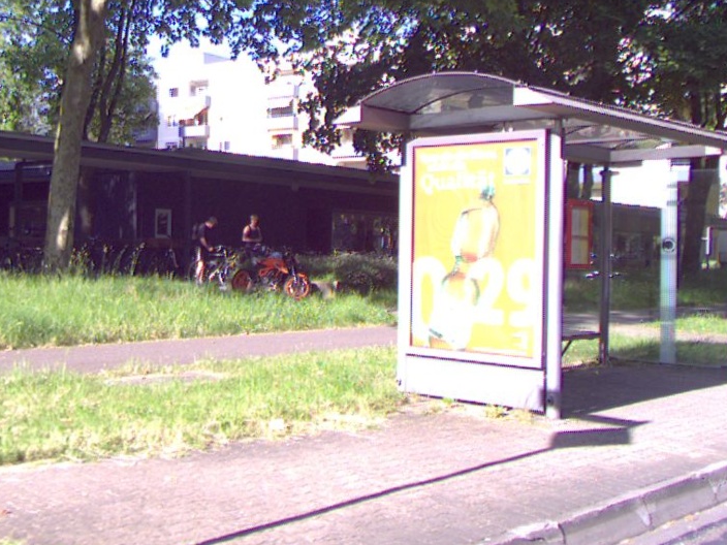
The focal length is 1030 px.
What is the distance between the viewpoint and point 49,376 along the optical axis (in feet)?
27.5

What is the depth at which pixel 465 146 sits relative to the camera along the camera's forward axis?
921 centimetres

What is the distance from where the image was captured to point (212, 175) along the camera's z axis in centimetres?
3330

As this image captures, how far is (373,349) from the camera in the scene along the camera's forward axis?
12235mm

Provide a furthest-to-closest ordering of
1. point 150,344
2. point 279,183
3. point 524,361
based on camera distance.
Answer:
point 279,183
point 150,344
point 524,361

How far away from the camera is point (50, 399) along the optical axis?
7253 millimetres

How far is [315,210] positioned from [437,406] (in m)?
31.0

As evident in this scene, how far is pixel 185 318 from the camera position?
553 inches

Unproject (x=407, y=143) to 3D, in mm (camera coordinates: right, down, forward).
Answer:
(363, -1111, 9533)

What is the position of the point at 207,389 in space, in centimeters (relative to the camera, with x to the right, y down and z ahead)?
(-127, 92, 834)

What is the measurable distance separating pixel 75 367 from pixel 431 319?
3157 mm

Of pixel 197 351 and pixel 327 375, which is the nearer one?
pixel 327 375

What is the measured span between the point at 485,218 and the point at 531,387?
4.57 ft

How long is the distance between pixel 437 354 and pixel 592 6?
18.1 m

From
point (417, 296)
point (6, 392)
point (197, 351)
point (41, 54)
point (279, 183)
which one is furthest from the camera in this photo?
point (279, 183)

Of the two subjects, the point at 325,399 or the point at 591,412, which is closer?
the point at 325,399

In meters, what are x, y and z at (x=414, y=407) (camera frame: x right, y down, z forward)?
(0.37, 1.03, 8.48)

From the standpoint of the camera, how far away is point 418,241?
9453 mm

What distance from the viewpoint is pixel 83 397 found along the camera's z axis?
7451mm

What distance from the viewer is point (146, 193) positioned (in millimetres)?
30722

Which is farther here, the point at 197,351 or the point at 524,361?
the point at 197,351

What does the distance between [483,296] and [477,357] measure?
506mm

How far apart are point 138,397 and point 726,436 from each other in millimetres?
4324
